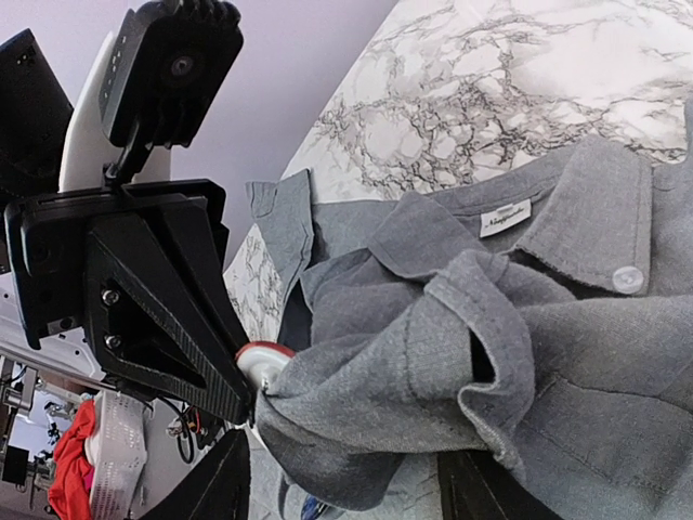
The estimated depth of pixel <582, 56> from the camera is 20 centimeters.
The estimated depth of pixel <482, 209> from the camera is 23 centimeters.
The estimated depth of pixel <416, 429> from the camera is 8 centimeters.
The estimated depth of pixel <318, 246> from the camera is 37 centimeters.
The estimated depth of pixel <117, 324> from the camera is 12 centimeters.
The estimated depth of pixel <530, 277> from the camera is 13 centimeters.
